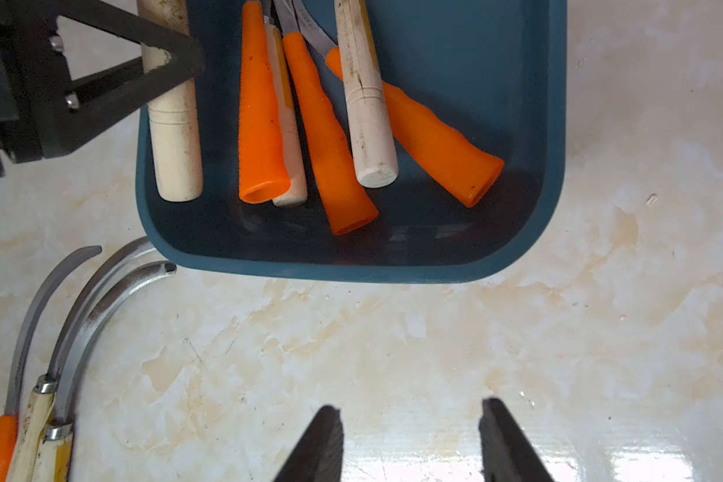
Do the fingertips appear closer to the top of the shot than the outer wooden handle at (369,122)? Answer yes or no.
No
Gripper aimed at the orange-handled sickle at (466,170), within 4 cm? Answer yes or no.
Yes
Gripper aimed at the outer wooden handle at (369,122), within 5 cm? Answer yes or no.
Yes
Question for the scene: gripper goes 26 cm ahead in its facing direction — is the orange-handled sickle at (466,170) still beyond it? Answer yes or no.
No
